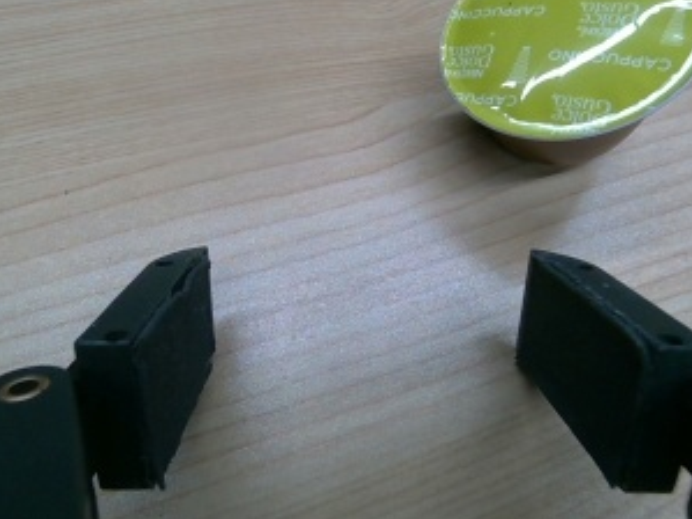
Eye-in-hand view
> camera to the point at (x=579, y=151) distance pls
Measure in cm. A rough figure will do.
Maybe 12cm.
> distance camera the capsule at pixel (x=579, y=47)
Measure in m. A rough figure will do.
Roughly 0.11m.
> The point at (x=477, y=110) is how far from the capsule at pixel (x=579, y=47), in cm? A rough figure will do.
It comes to 2cm.
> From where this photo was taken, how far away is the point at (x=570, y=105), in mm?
104mm, roughly.
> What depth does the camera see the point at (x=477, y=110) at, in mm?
That's 111mm.
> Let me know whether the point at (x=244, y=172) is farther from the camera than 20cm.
no
